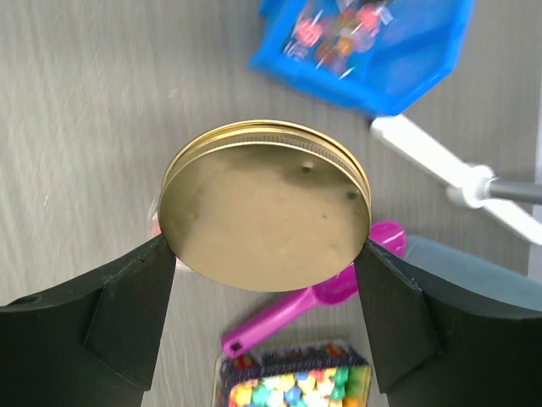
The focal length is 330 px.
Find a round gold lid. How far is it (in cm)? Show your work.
Location: (265, 199)
Edges: (157, 206), (370, 206)
Size in pixels = 370 − 157 = 213 px
Physical size ≈ 7.7 cm
Distance = focal length × physical size / size in pixels = 330 × 7.7 / 213 = 11.9 cm
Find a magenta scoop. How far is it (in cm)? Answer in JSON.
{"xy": [297, 310], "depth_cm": 34.5}
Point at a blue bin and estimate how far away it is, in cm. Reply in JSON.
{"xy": [398, 64], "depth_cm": 32.5}
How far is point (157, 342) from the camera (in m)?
0.122
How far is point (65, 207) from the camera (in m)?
0.288
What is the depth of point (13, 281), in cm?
28.3
